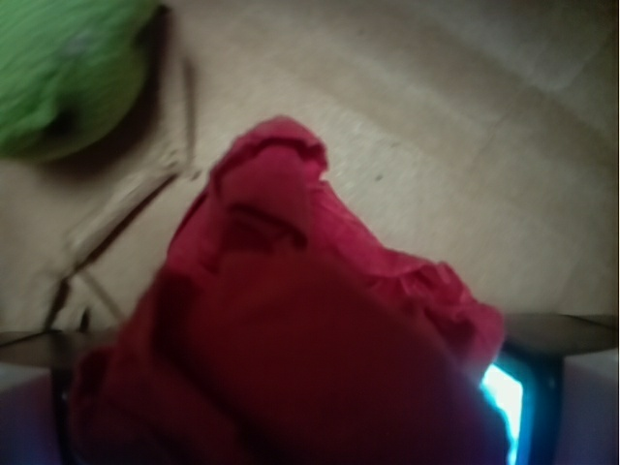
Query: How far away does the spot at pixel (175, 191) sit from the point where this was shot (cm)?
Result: Roughly 6.2 centimetres.
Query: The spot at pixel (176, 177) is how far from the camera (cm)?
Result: About 6.2 centimetres.
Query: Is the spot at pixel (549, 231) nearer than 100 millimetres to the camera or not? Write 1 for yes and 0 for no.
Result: 1
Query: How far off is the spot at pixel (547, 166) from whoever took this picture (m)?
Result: Somewhere near 0.062 metres.
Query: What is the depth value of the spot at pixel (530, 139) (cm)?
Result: 6.2 centimetres or so.
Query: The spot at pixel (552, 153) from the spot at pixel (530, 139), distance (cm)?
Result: Approximately 0.6 centimetres.
